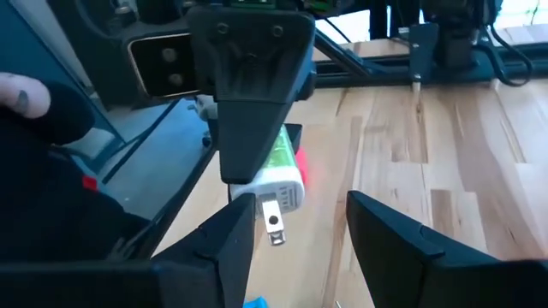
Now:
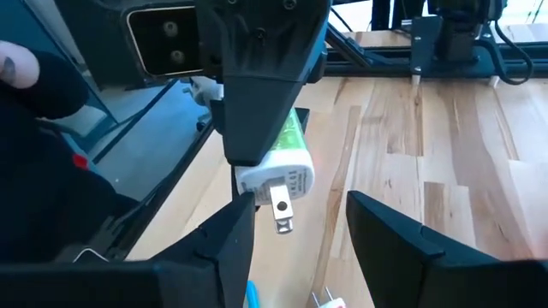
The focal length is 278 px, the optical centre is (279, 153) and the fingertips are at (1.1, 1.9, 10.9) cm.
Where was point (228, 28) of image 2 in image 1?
[220, 55]
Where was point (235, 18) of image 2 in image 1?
[227, 45]
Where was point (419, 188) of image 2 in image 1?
[425, 196]
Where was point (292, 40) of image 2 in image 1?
[280, 65]
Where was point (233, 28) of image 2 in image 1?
[225, 55]
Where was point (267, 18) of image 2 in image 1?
[257, 44]
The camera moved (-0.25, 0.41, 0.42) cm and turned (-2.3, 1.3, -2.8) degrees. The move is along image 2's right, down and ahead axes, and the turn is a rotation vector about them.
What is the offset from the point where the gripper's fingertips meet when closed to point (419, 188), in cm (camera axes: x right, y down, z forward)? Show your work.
Match in image 1: (425, 196)
Lens distortion: small
Corrected for the turn = (425, 196) rotated by (2.3, -1.3, 2.8) degrees = (414, 191)
Parallax in x = 414 - 419 = -5 px, too small to triangulate
Estimated depth ≈ 31.5 cm
Right of the camera ≈ 16.0 cm
Down from the camera ≈ 4.1 cm
From the fingertips = (right, down, depth) - fingertips = (16.0, 4.1, 31.5) - (1.1, 1.9, 10.9) = (14.9, 2.2, 20.6) cm
Would closing now pinch that exact spot? no
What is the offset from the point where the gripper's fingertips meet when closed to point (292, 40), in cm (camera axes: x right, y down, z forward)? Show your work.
Match in image 1: (280, 65)
Lens distortion: small, but the parallax is too slight for a reliable depth
Estimated depth ≈ 12.0 cm
Right of the camera = (x - centre x) · depth / focal length = (292 - 279) · 12.0 / 278 = 0.6 cm
Down from the camera = (y - centre y) · depth / focal length = (40 - 153) · 12.0 / 278 = -4.9 cm
From the fingertips = (right, down, depth) - fingertips = (0.6, -4.9, 12.0) - (1.1, 1.9, 10.9) = (-0.5, -6.8, 1.1) cm
Would closing now pinch that exact spot? no
